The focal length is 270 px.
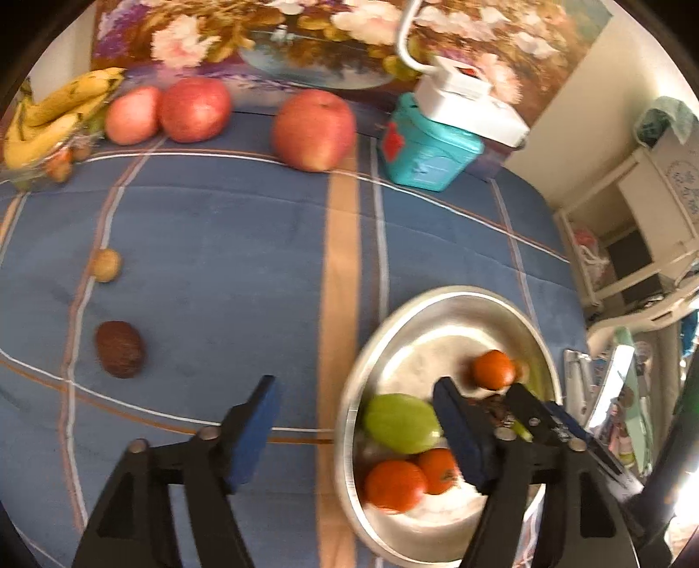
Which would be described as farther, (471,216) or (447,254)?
(471,216)

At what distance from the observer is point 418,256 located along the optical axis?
0.223 m

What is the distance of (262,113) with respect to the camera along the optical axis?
235 mm

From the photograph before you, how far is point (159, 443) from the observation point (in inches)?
4.79

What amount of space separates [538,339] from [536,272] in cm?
13.5

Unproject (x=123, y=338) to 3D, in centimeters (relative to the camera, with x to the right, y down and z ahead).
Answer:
(-12.9, 1.8, 10.9)

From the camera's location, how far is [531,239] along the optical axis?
325mm

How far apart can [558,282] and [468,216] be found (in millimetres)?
193

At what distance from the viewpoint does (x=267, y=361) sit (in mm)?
163

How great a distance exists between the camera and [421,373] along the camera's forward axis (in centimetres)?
19.7

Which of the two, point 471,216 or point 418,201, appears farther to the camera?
point 471,216

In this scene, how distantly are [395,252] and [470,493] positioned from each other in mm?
221

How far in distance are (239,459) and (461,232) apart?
0.277 m

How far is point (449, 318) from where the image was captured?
20.6cm

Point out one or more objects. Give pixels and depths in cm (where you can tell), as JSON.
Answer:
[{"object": "small tan fruit", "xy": [105, 264]}, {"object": "dark brown fruit", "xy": [119, 349]}, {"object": "teal box", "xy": [425, 150], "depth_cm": 21.0}]

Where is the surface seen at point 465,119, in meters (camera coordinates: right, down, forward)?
(0.100, -0.167, 0.181)

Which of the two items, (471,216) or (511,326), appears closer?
(511,326)

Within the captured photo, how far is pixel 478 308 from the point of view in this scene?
0.685 ft
